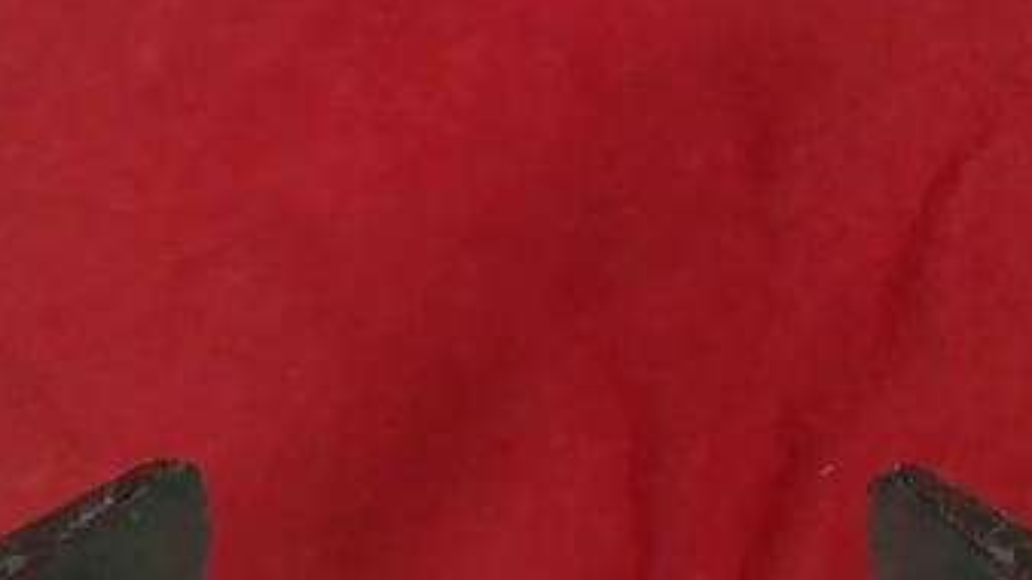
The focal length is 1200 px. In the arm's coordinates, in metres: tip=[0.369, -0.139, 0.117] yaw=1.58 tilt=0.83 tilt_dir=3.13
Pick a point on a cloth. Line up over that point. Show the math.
Cloth: at (551, 90)
Spot straight below the gripper: (549, 399)
Error right in the picture: about 0.002 m
Error up in the picture: about 0.063 m
Picture right, in the arm's axes = (cos(yaw), sin(yaw)) = (cos(1.58), sin(1.58)) = (-0.009, 1.000)
Picture up, in the arm's axes = (-sin(yaw), cos(yaw)) = (-1.000, -0.009)
Move = error right * picture right + error up * picture up = 0.002 * (-0.009, 1.000) + 0.063 * (-1.000, -0.009) = (-0.063, 0.001) m
New position = tip + move = (0.369, -0.139) + (-0.063, 0.001) = (0.306, -0.138) m
Distance to move = sqrt((-0.063)^2 + 0.001^2) = 0.063 m
Already lined up (within 0.02 m)? 0.063 >= 0.02, so no
